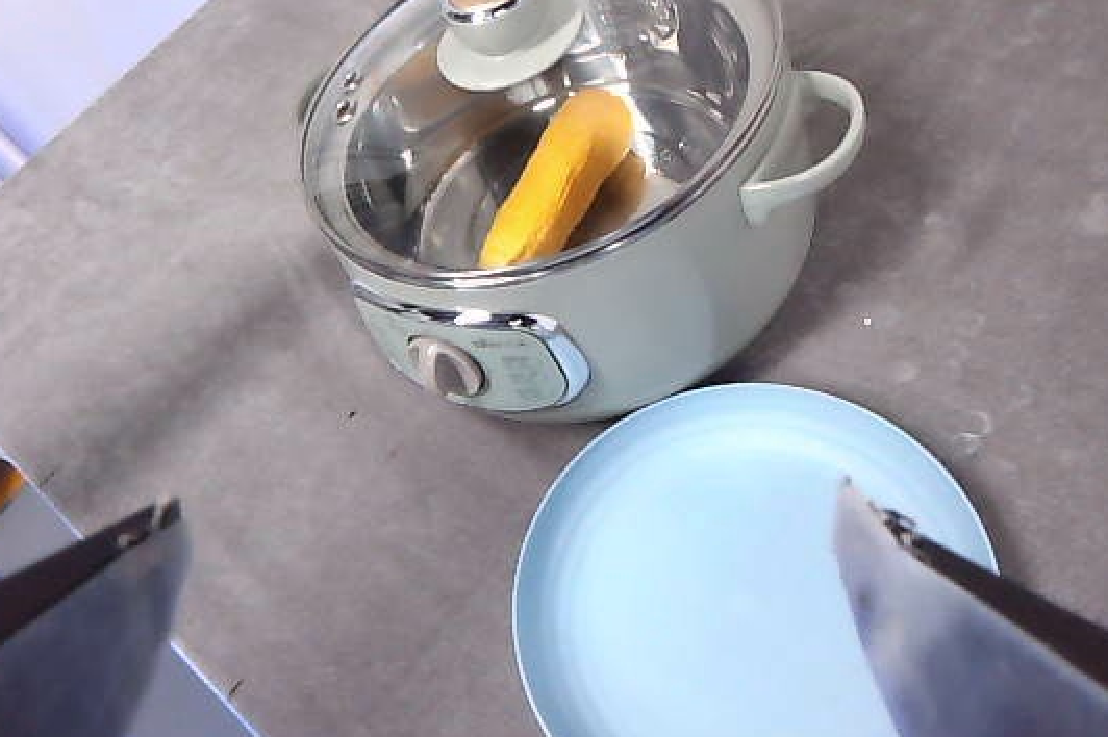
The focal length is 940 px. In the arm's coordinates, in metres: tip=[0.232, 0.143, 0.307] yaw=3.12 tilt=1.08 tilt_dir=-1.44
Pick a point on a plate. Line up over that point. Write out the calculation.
Plate: at (752, 617)
Where the gripper would land: below the image
Error right in the image ≈ 0.026 m
Error up in the image ≈ 0.101 m
Image right, in the arm's axes = (cos(yaw), sin(yaw)) = (cos(3.12), sin(3.12)) = (-1.000, 0.022)
Image up, in the arm's axes = (-sin(yaw), cos(yaw)) = (-0.022, -1.000)
Move = error right * image right + error up * image up = 0.026 * (-1.000, 0.022) + 0.101 * (-0.022, -1.000) = (-0.028, -0.100) m
New position = tip + move = (0.232, 0.143) + (-0.028, -0.100) = (0.204, 0.043) m
Distance to move = sqrt((-0.028)^2 + (-0.100)^2) = 0.104 m
Lined up to begin with (within 0.02 m)? 0.104 >= 0.02, so no
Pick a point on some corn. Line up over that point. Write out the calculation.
Corn: at (557, 182)
Where the gripper would land: below the image
Error right in the image ≈ -0.038 m
Error up in the image ≈ 0.308 m
Image right, in the arm's axes = (cos(yaw), sin(yaw)) = (cos(3.12), sin(3.12)) = (-1.000, 0.022)
Image up, in the arm's axes = (-sin(yaw), cos(yaw)) = (-0.022, -1.000)
Move = error right * image right + error up * image up = -0.038 * (-1.000, 0.022) + 0.308 * (-0.022, -1.000) = (0.031, -0.309) m
New position = tip + move = (0.232, 0.143) + (0.031, -0.309) = (0.263, -0.166) m
Distance to move = sqrt(0.031^2 + (-0.309)^2) = 0.311 m
Lined up to begin with (within 0.02 m)? 0.311 >= 0.02, so no
